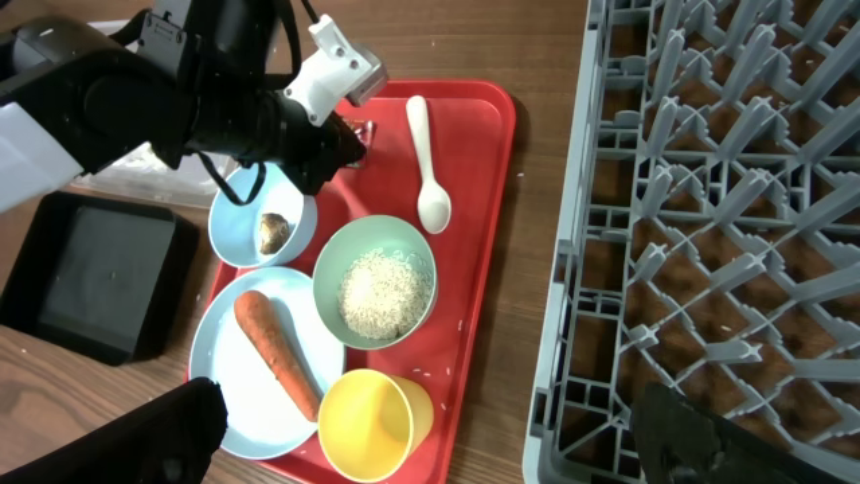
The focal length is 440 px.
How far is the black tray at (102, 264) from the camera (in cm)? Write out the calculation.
Physical span ≈ 19.2 cm
Opposite edges: (72, 349), (127, 203)
Apparent span = √((127 - 72)² + (349 - 203)²) = 156 px
Depth = focal length · physical span / apparent span = 440 · 19.2 / 156 = 54.2 cm
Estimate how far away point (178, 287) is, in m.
0.503
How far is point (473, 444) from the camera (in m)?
0.362
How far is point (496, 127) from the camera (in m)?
0.429
